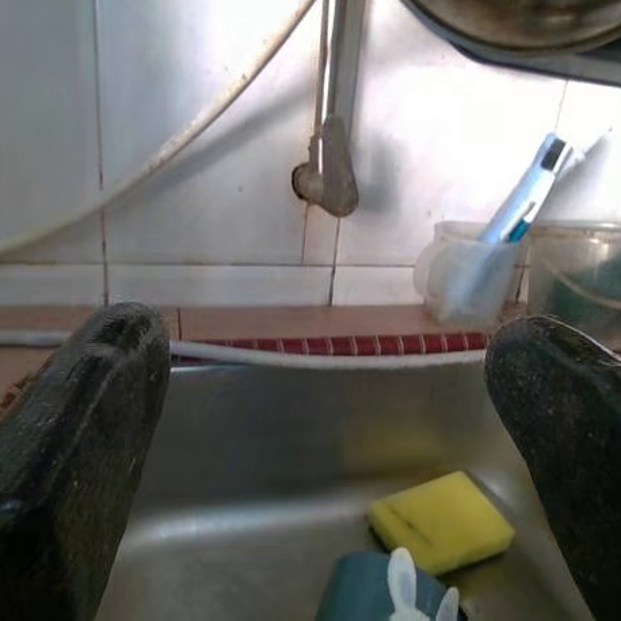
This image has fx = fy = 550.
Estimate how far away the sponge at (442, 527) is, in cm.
40.3
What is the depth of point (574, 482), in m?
0.08
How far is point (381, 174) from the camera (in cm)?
44.6
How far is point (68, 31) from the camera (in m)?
0.36
